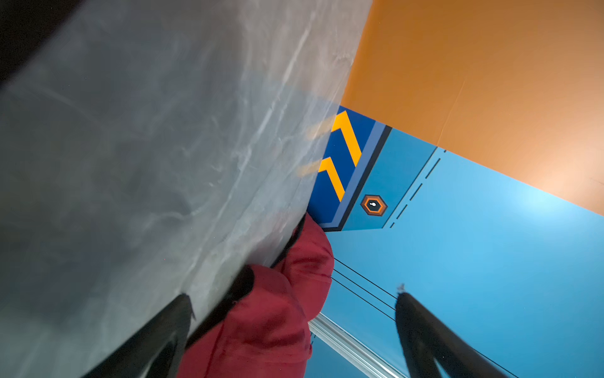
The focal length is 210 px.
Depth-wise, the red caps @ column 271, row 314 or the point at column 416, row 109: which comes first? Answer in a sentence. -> Between the point at column 416, row 109 and the red caps @ column 271, row 314, the nearer to the camera turns out to be the red caps @ column 271, row 314.
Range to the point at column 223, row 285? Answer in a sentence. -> The z-distance from the camera to the point at column 223, row 285 is 21.7 centimetres.
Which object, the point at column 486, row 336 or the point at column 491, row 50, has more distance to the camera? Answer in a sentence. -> In terms of distance to the camera, between the point at column 486, row 336 and the point at column 491, row 50 the larger belongs to the point at column 486, row 336.
